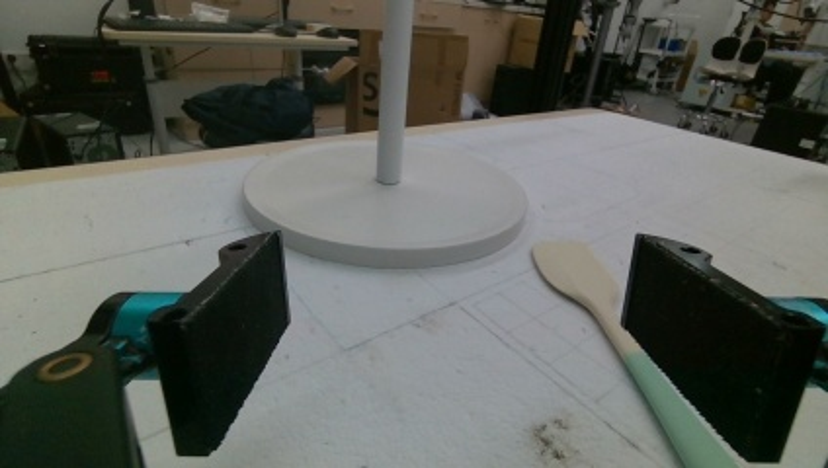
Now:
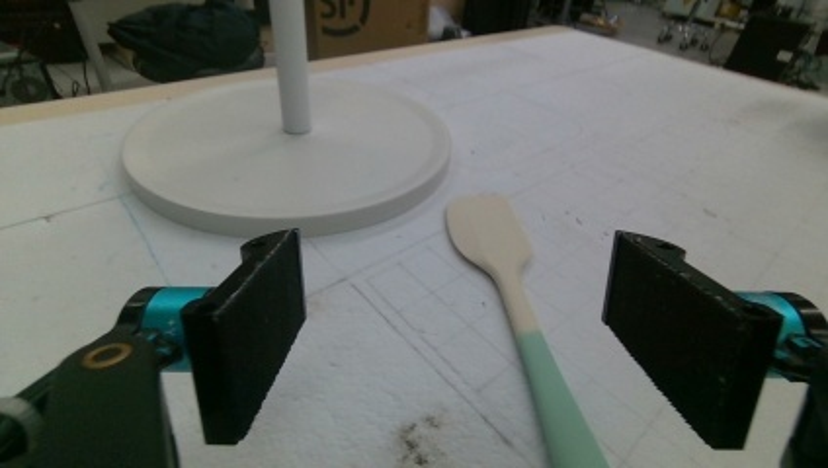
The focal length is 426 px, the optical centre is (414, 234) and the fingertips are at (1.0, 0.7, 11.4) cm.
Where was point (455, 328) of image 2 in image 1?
[563, 348]
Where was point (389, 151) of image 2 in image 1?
[473, 200]
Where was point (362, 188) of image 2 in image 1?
[456, 229]
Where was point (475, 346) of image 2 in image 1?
[585, 363]
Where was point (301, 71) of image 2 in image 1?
[400, 130]
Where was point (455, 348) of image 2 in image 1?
[567, 364]
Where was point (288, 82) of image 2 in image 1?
[386, 140]
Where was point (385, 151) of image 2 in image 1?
[470, 200]
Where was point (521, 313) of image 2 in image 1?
[621, 338]
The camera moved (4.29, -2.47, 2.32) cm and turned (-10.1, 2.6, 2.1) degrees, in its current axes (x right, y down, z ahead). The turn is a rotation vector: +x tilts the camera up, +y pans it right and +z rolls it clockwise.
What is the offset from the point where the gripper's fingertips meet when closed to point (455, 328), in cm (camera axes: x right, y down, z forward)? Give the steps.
Match in image 1: (563, 348)
Lens distortion: small
Corrected for the turn = (563, 348) rotated by (10.1, -2.6, -2.1) degrees = (540, 264)
Disparity in x = 540 - 455 = 85 px
Pixels from centre = 540 - 414 = 126 px
Depth = (focal length × move right - pixels from centre × move ahead) / disparity = (426 × 4.29 - 126 × 2.32) / 85 = (1827.54 - 292.32) / 85 = 1535.22 / 85 = 18.1 cm
Right of the camera = (x - centre x) × depth / focal length = (455 - 414) × 18.1 / 426 = 1.7 cm
Down from the camera = (y - centre y) × depth / focal length = (328 - 234) × 18.1 / 426 = 4.0 cm
From the fingertips = (right, down, depth) - fingertips = (1.7, 4.0, 18.1) - (1.0, 0.7, 11.4) = (0.7, 3.3, 6.7) cm
Between the fingers? no
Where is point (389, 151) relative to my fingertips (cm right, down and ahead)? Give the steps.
Match in image 1: (473, 200)
Lens distortion: small
Corrected for the turn = (473, 200) rotated by (10.1, -2.6, -2.1) degrees = (452, 121)
Disparity in x = 452 - 389 = 63 px
Pixels from centre = 452 - 414 = 38 px
Depth = (focal length × move right - pixels from centre × move ahead) / disparity = (426 × 4.29 - 38 × 2.32) / 63 = (1827.54 - 88.16) / 63 = 1739.38 / 63 = 27.6 cm
Right of the camera = (x - centre x) × depth / focal length = (389 - 414) × 27.6 / 426 = -1.6 cm
Down from the camera = (y - centre y) × depth / focal length = (151 - 234) × 27.6 / 426 = -5.4 cm
From the fingertips = (right, down, depth) - fingertips = (-1.6, -5.4, 27.6) - (1.0, 0.7, 11.4) = (-2.6, -6.1, 16.2) cm
Between the fingers? no
